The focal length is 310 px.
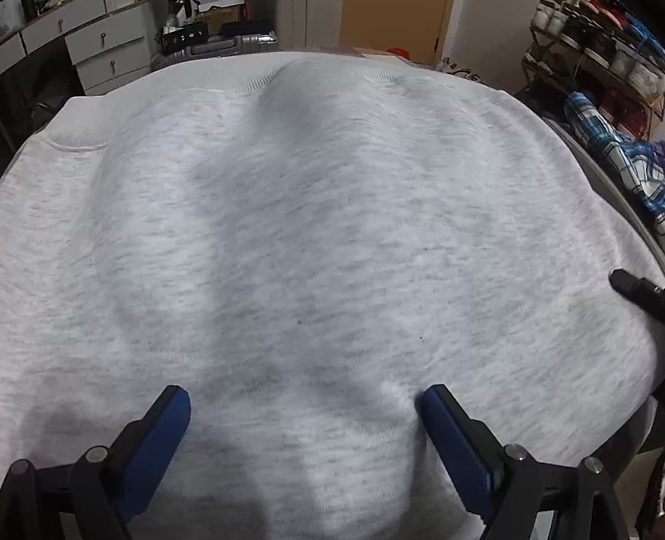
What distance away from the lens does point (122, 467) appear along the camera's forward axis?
54 mm

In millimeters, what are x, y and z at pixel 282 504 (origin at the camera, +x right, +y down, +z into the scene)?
(-15, 76, 80)

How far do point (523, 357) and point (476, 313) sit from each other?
0.108 feet

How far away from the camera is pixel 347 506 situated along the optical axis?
0.083 metres

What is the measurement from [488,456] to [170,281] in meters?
0.134

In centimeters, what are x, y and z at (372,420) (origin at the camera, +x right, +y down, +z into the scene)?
(1.4, 5.1, 9.9)

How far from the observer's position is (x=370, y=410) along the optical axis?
0.327ft

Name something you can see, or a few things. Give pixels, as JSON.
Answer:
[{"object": "sweatshirt", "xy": [305, 265]}]

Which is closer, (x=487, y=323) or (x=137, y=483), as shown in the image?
(x=137, y=483)

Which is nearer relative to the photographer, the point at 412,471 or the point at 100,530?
the point at 100,530

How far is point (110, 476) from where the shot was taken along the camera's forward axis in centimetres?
5.1

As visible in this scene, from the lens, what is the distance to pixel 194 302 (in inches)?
4.73

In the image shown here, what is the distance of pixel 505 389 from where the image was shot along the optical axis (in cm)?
11.3

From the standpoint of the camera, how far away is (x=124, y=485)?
0.051 metres

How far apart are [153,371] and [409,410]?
0.099m

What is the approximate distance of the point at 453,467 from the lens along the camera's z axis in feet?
0.257

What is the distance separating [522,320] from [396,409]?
0.254ft

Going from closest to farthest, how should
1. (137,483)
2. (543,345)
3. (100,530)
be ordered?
(100,530), (137,483), (543,345)
